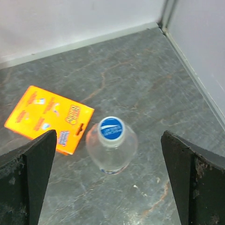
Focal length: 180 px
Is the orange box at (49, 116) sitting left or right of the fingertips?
left

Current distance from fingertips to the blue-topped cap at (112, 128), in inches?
2

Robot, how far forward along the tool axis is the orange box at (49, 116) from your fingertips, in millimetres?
149

